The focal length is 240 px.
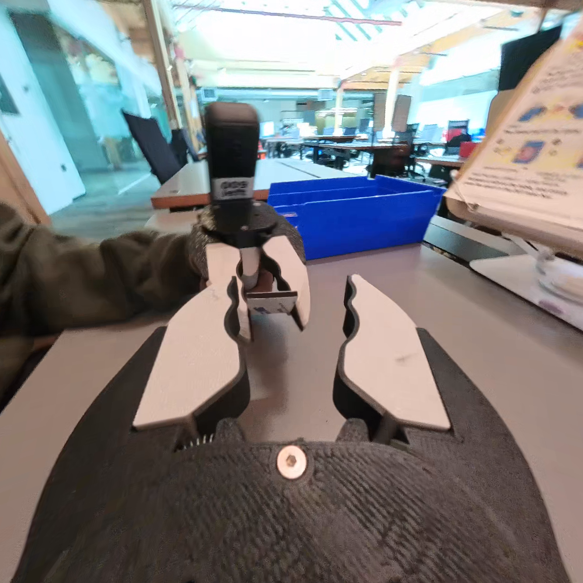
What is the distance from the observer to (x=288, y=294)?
0.15 metres

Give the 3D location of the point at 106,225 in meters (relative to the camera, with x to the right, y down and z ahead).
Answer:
(-2.261, -0.809, 2.983)

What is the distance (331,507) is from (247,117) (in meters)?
0.21

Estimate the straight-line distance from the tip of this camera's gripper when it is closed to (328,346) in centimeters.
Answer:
14.0

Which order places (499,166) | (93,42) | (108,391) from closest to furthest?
1. (108,391)
2. (499,166)
3. (93,42)

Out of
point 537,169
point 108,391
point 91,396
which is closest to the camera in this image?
point 108,391

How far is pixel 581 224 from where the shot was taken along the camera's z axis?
237mm

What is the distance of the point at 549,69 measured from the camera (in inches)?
11.84

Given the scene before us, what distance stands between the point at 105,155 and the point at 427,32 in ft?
22.00

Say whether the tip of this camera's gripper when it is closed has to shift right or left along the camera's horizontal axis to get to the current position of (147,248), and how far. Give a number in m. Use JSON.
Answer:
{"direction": "left", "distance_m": 0.180}

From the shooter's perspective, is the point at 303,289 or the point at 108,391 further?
the point at 303,289

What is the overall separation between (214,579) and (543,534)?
5.7 centimetres

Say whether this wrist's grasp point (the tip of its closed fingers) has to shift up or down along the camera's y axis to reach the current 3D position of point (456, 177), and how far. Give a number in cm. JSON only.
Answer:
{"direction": "up", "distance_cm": 16.1}

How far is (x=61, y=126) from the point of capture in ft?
13.15

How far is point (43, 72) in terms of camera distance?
367.8cm

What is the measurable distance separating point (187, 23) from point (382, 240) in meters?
6.93

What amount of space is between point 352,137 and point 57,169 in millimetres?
4581

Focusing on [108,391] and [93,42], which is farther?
[93,42]

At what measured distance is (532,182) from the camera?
11.10 inches

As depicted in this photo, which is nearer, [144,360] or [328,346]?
[144,360]

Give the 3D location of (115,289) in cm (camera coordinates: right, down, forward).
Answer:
(-21.3, -0.2, 29.6)

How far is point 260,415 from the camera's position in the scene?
7.81 inches

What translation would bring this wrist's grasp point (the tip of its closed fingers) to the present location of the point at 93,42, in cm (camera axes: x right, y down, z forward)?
(-334.6, -419.5, 399.2)

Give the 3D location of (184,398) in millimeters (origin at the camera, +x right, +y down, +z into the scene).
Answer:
(-29, 29, 66)

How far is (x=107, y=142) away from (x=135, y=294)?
5.96 metres

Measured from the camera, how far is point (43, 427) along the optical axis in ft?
0.63

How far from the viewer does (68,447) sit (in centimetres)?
5.6
